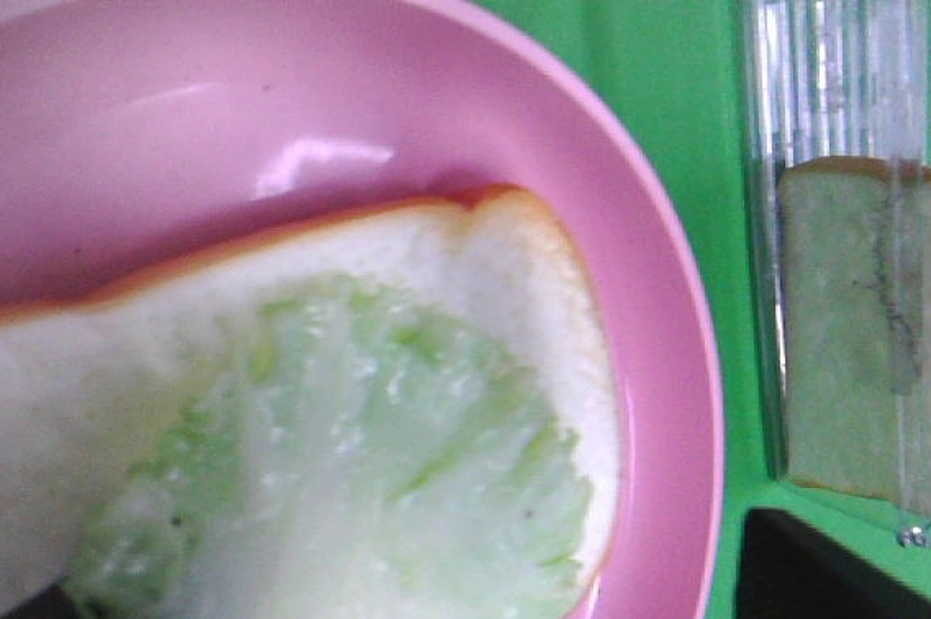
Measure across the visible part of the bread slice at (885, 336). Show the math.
Actual span: about 10.3 cm
Endpoints: (885, 162), (885, 498)
Span in pixels = 498 - 162 = 336 px
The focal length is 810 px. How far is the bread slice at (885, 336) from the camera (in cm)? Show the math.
Depth = focal length * actual span / span in pixels = 810 * 10.3 / 336 = 24.8 cm
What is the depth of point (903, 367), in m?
0.232
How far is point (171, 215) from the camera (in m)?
0.133
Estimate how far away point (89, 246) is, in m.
0.125
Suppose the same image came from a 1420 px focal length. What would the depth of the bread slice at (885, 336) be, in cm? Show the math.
Depth = focal length * actual span / span in pixels = 1420 * 10.3 / 336 = 43.5 cm
